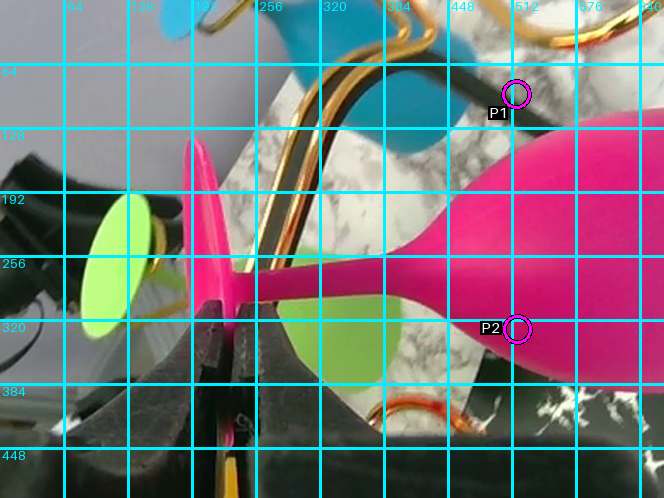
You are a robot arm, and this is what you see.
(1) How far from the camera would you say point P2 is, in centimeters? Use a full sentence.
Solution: The scene depth at point P2 is 16.9 cm.
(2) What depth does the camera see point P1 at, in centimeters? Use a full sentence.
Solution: Point P1 appears at a camera distance of 52.4 cm.
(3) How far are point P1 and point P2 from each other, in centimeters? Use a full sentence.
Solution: The distance of point P1 from point P2 is about 39.3 cm.
